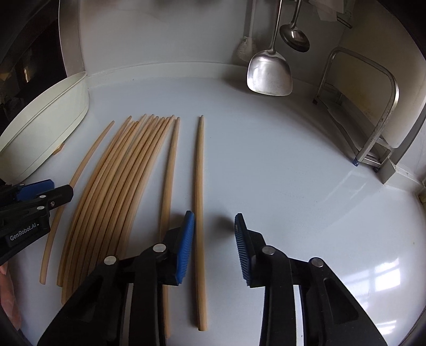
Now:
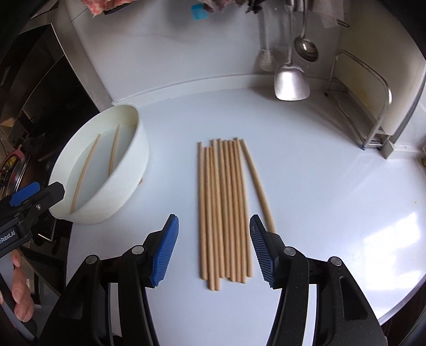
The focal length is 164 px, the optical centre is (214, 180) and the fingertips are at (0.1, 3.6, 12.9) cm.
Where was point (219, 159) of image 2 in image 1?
[137, 136]
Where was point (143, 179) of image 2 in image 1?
[62, 148]
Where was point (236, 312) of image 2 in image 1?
out of view
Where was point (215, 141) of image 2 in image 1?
[146, 117]
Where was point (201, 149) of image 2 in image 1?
[126, 123]
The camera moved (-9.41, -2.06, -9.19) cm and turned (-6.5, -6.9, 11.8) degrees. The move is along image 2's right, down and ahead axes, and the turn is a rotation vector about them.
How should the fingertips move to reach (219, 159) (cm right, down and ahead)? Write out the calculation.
Same point in image 1: (137, 136)
Lens distortion: too large to triangulate
Estimated depth ≈ 28.2 cm
Right of the camera = (x - centre x) · depth / focal length = (219 - 214) · 28.2 / 164 = 0.9 cm
Down from the camera = (y - centre y) · depth / focal length = (159 - 180) · 28.2 / 164 = -3.6 cm
Offset = (right, down, depth) - fingertips = (0.9, -3.6, 28.2) - (0.1, 3.6, 12.9) = (0.8, -7.2, 15.3) cm
Would the fingertips close on that exact spot? no
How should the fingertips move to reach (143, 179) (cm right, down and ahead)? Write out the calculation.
Same point in image 1: (62, 148)
Lens distortion: too large to triangulate
Estimated depth ≈ 28.9 cm
Right of the camera ≈ -13.4 cm
Down from the camera ≈ -0.2 cm
Offset = (right, down, depth) - fingertips = (-13.4, -0.2, 28.9) - (0.1, 3.6, 12.9) = (-13.5, -3.8, 16.0) cm
Would the fingertips close on that exact spot? no
